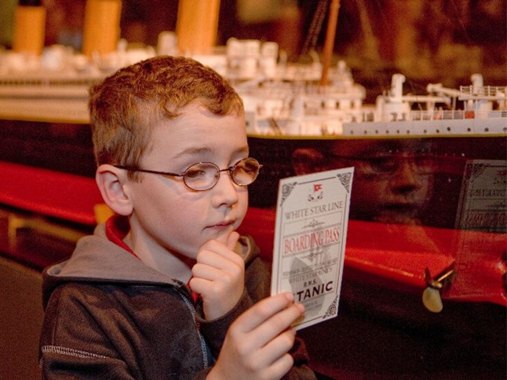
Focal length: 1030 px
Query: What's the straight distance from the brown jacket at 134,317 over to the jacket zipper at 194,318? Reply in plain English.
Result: About 60 millimetres apart.
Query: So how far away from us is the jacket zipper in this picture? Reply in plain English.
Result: Estimated at 1035 millimetres.
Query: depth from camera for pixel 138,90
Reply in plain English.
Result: It's roughly 1036 millimetres from the lens.
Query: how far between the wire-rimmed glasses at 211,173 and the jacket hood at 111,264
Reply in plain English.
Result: ~146 millimetres
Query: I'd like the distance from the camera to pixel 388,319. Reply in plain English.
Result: Maybe 1094 millimetres.
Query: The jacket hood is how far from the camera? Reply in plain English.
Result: That's 1047 millimetres.
